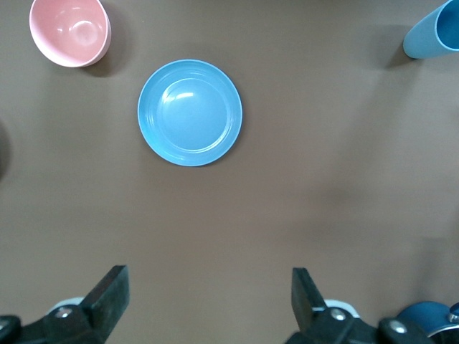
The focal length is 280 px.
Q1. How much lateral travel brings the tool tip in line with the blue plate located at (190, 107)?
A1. Left: 6.5 cm

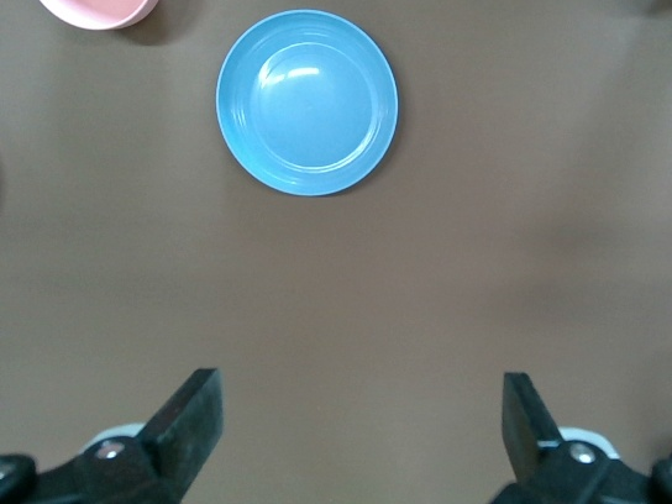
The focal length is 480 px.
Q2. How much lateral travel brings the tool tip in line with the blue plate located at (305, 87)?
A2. Left: 8.9 cm

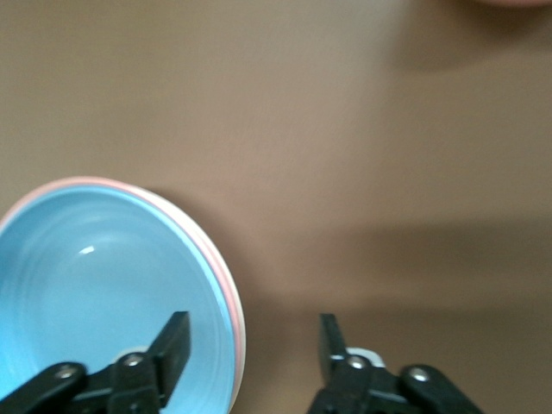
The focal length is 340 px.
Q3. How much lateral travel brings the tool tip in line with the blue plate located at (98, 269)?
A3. Left: 11.0 cm

